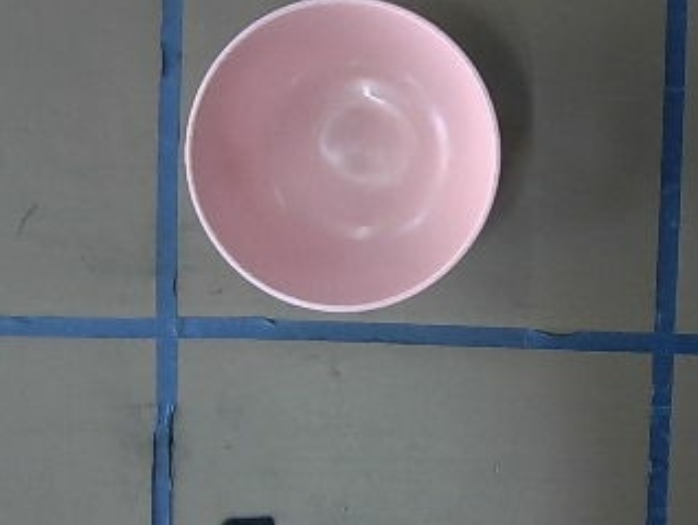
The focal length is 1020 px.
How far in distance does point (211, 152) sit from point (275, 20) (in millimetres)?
66

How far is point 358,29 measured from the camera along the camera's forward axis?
445 millimetres

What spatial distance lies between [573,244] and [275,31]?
170 mm

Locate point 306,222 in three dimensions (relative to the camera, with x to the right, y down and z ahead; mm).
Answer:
(-20, -19, 488)

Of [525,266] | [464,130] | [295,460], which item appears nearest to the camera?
[464,130]

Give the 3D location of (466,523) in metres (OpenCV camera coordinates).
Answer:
(0.058, 0.127, 0.503)

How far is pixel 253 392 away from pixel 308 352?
1.31 inches

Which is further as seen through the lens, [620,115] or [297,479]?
[297,479]

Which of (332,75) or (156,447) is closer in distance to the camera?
(332,75)

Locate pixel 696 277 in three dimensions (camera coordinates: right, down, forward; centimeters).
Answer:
(16.5, 0.8, 46.9)

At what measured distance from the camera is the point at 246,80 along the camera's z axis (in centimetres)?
45.6

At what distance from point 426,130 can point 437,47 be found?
5.0 centimetres

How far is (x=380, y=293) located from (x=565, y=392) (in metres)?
0.11

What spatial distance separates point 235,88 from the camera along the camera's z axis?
455 millimetres

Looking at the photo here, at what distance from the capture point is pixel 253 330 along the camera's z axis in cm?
50.9

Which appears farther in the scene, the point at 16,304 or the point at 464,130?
the point at 16,304

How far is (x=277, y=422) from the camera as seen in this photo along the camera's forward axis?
0.51m

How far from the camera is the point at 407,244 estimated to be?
0.47 meters

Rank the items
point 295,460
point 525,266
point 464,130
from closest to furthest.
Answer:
point 464,130 → point 525,266 → point 295,460

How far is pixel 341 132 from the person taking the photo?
0.48 m

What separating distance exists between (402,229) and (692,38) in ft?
0.54

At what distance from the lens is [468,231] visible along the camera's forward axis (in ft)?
1.43

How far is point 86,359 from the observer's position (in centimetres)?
52.5
